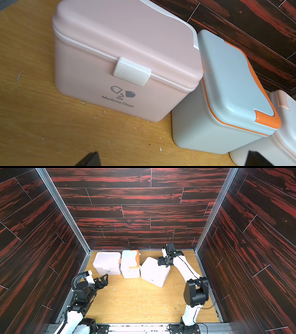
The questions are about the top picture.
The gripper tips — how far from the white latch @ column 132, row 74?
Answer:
approx. 13.6 centimetres
